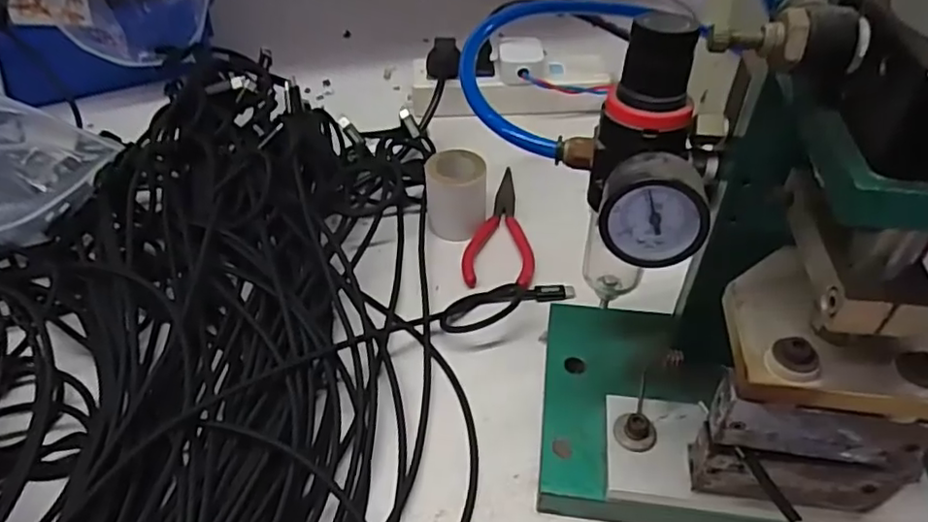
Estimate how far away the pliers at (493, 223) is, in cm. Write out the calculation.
Edge pixels: (508, 167), (470, 288)
Real span parallel to the image plane ≈ 9.0 cm
Span in pixels = √((508 - 470)² + (288 - 167)²) = 127 px
Focal length ≈ 620 px
Depth = focal length · real span / span in pixels = 620 · 9.0 / 127 = 43.9 cm
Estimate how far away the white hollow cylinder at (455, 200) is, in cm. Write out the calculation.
Edge pixels: (455, 149), (455, 241)
Real span parallel to the image plane ≈ 6.4 cm
Span in pixels = 241 - 149 = 92 px
Depth = focal length · real span / span in pixels = 620 · 6.4 / 92 = 43.1 cm
